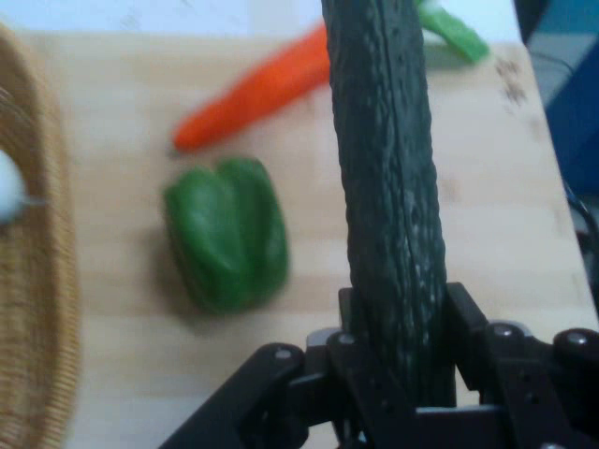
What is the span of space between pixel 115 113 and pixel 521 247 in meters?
0.301

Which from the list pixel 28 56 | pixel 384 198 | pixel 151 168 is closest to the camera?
pixel 384 198

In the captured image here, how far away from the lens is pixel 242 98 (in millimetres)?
395

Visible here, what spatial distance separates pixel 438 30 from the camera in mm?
435

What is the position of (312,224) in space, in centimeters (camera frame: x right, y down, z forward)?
(0.8, 0.1, 38.7)

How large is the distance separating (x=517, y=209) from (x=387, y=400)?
1.098 feet

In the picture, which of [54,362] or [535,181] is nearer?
[54,362]

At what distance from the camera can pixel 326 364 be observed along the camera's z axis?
13.5 centimetres

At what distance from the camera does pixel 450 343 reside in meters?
0.160

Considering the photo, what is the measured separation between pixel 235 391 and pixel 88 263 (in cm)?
26.8

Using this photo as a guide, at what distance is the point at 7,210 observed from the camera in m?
0.340

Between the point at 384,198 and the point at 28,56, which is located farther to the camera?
the point at 28,56

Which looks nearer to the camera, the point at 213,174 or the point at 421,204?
the point at 421,204

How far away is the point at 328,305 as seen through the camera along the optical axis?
1.200ft

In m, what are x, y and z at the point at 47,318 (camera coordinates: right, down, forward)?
(-0.145, 0.054, 0.327)

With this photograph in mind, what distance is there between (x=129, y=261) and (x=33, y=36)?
19.7 cm

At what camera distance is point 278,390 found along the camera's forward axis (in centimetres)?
12.6

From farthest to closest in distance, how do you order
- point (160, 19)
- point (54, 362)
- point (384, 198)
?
point (160, 19) > point (54, 362) > point (384, 198)

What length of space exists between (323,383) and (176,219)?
20.4 cm

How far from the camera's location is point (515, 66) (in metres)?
0.461

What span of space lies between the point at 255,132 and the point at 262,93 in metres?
0.029

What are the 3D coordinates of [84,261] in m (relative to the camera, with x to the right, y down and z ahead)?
(-0.136, 0.024, 0.360)

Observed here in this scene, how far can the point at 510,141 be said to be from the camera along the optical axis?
43.2 cm
